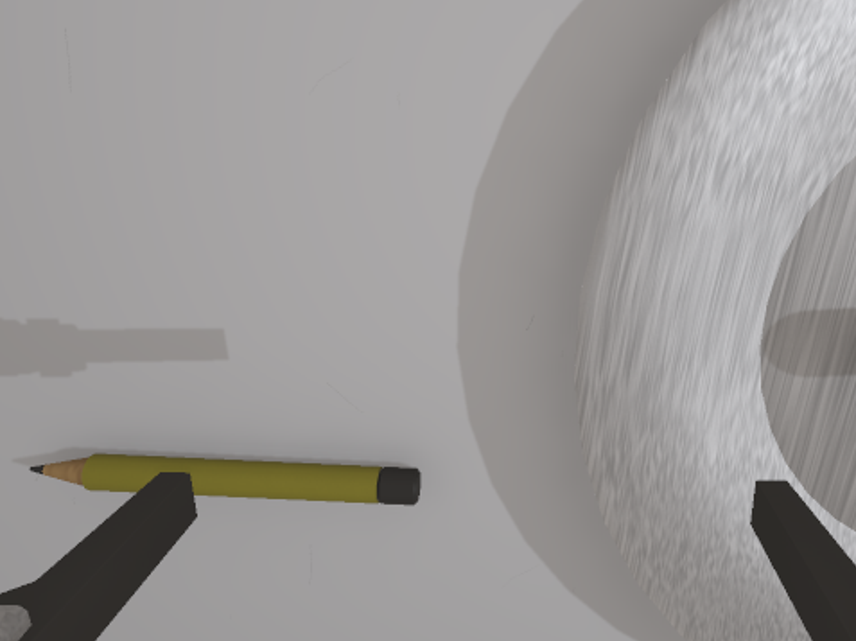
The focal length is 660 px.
how do i move the hand so it points straight at the plate seen at (826, 219), left/right and up/down
Answer:
0.094 meters right, 0.036 meters up.
Using the camera on the wrist, should the hand be nudged up or down to point right at the point at (243, 559)?
Answer:
Down.
how far ahead of the gripper tips is the marker seen at (244, 478) along its axis
Answer:
Approx. 0.075 meters.
In gripper-forward terms, how far away is the plate seen at (826, 219) from the tips?
Answer:
Approx. 0.085 meters.
my fingertips and the point at (447, 221), less than 0.18 meters apart?
Answer:
Yes.
Align with the marker seen at (244, 478): left or right?
Answer:
Left.
What's the approach-axis offset to the point at (243, 559) from the fingertips?
Answer:
Approx. 0.084 meters.
How far must I translate sideways so my jaws align with the point at (243, 559)?
Answer:
0.087 meters left.
